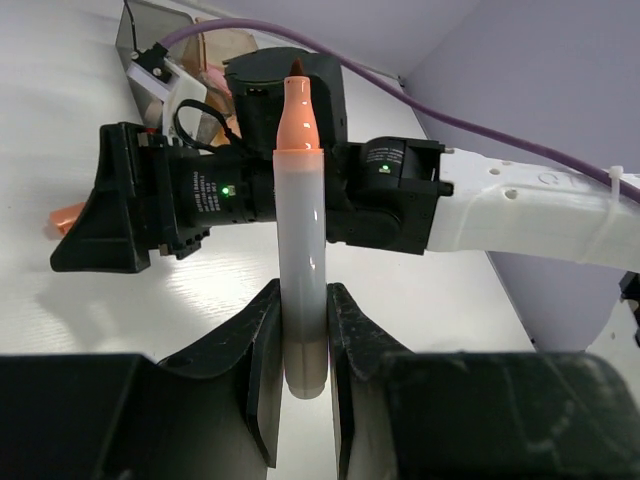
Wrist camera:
Comparing how far the uncapped orange marker located at 300,220 and the spot at pixel 322,92 are from the camera, the nearer is the uncapped orange marker located at 300,220.
From the viewpoint of this photo, the spot at pixel 111,297 is 33.9 cm away.
The range from the camera to the spot at pixel 290,115 is 10.4 cm.
